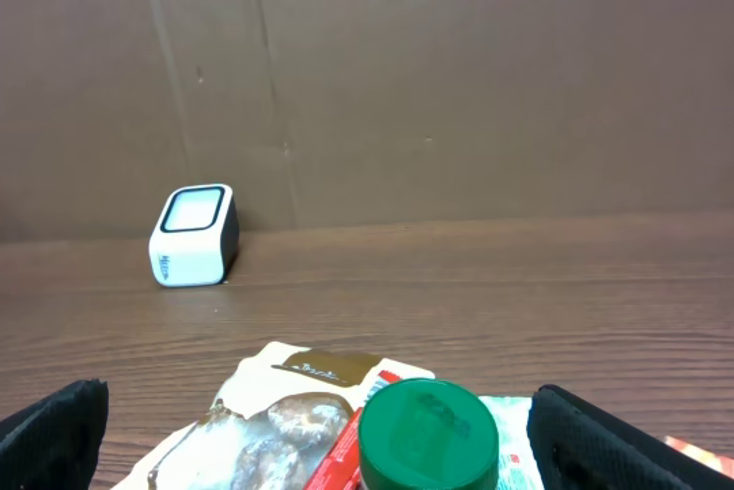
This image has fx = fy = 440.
Input: Self-check: in my camera frame, up or down to aim at the green-lidded jar @ <427, 423>?
Output: Down.
Input: From the tips of the fingers, how far forward along the approach axis is the green-lidded jar @ <427, 423>?
Output: Around 8.3 cm.
